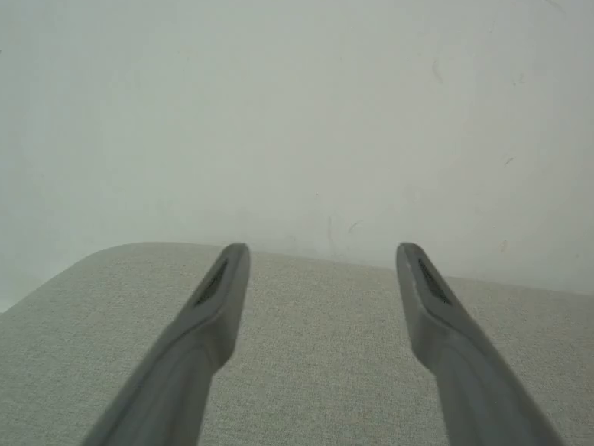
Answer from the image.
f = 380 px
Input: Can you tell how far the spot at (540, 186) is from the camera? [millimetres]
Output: I'd estimate 487 mm.
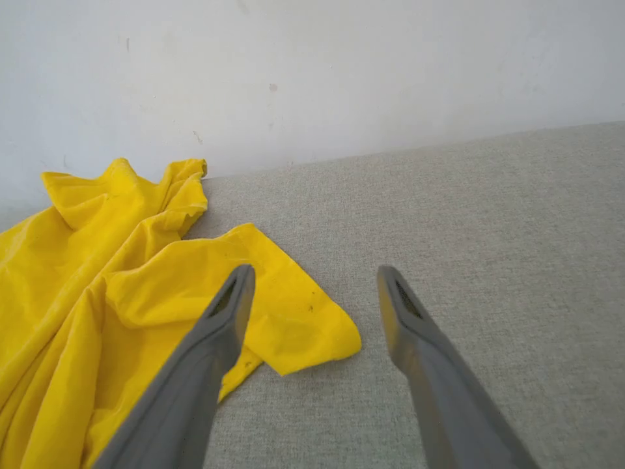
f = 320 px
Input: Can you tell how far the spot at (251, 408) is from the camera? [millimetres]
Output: I'd estimate 161 mm.
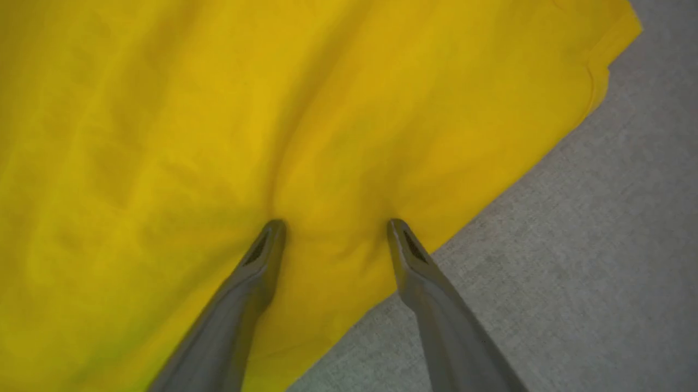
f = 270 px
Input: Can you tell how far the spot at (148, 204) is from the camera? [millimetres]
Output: I'd estimate 105 mm.
